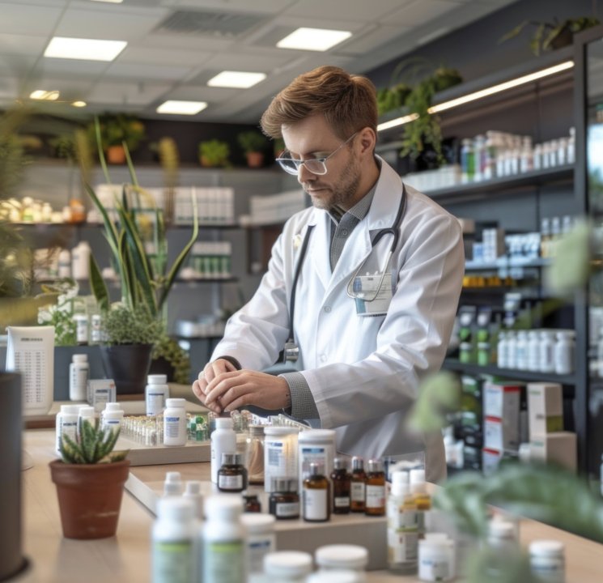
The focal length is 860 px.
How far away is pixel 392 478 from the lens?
4.27 ft

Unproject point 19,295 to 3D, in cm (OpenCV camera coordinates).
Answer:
(-52, 1, 160)

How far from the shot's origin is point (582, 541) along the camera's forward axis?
1399mm

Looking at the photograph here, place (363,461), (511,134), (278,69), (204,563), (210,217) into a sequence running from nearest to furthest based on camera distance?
1. (204,563)
2. (363,461)
3. (511,134)
4. (278,69)
5. (210,217)

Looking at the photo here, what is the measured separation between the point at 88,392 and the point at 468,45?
4.38 m

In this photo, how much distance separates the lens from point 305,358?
2.57 m

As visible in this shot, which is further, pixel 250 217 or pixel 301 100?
pixel 250 217

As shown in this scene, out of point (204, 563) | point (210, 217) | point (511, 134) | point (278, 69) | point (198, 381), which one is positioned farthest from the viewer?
point (210, 217)

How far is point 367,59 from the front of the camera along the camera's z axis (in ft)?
23.4

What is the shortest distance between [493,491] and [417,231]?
169 centimetres

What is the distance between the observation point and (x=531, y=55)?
17.3ft

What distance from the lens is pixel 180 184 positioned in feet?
29.8

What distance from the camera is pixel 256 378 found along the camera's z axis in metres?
1.99

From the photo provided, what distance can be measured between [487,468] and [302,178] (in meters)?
2.97

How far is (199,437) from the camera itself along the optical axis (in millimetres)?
1926

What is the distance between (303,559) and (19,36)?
6.00 m

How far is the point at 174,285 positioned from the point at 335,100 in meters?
6.94

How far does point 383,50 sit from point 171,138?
10.9 ft

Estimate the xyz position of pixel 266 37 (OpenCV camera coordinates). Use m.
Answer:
(-0.26, -1.86, 6.33)

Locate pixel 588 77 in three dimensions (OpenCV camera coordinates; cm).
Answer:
(131, -98, 396)

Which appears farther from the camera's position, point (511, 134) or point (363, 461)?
point (511, 134)

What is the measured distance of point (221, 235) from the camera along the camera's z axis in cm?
939

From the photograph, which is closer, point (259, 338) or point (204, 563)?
point (204, 563)
